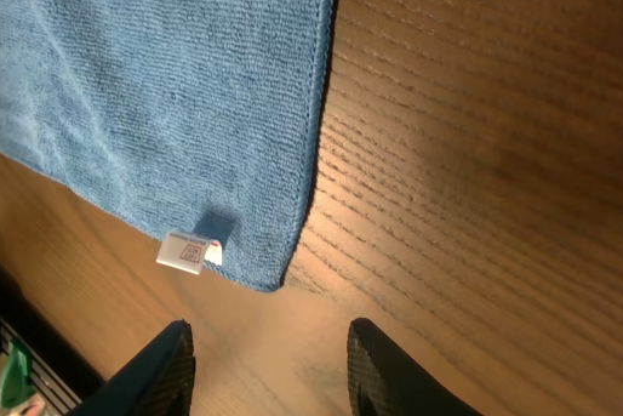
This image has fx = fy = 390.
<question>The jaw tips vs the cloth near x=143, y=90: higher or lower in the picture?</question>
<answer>lower</answer>
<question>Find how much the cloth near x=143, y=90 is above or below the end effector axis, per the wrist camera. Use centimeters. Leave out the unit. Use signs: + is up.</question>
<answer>4.5</answer>
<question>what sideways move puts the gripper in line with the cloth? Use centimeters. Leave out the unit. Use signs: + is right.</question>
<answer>-5.5</answer>
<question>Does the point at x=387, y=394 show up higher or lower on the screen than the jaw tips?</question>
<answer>lower</answer>
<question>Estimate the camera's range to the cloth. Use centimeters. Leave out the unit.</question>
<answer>17.6</answer>
